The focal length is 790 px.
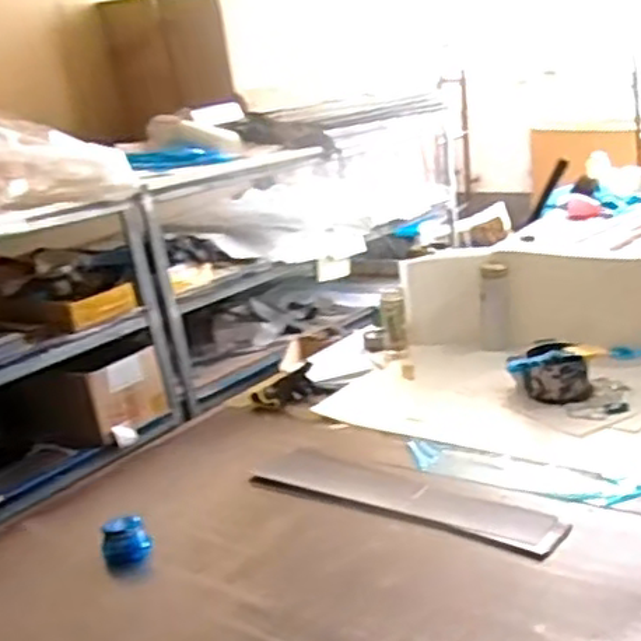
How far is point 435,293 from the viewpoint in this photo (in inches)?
75.68

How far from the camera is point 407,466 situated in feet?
4.471

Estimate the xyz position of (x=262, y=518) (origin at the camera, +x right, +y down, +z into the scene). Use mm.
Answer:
(-93, 324, 1288)

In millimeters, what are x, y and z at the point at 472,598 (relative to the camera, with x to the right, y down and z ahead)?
(200, 368, 998)

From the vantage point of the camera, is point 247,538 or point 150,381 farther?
point 150,381

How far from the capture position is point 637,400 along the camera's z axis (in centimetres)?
149.2

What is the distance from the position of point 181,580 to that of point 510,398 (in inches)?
29.38

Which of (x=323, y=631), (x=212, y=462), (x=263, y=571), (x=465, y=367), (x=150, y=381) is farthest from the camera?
(x=150, y=381)

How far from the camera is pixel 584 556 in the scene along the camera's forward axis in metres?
1.060

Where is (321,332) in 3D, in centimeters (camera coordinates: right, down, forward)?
(1.1, 5.1, 297.4)

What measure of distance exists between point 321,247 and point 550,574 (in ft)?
6.751

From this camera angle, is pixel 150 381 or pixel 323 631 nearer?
pixel 323 631

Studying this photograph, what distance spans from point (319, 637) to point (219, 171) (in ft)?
6.182

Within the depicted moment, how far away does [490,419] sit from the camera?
150.4 cm

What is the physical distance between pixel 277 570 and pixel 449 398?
61.9cm

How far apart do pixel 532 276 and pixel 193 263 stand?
1.180 meters

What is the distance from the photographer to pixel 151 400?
246.4 cm

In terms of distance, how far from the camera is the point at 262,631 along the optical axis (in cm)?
101.8

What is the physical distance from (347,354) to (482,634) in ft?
3.360

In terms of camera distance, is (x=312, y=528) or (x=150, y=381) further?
(x=150, y=381)

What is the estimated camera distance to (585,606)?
0.964m

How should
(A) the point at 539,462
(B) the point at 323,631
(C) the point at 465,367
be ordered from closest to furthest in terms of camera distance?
(B) the point at 323,631 → (A) the point at 539,462 → (C) the point at 465,367

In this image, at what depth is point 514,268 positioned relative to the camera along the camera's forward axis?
5.963 feet
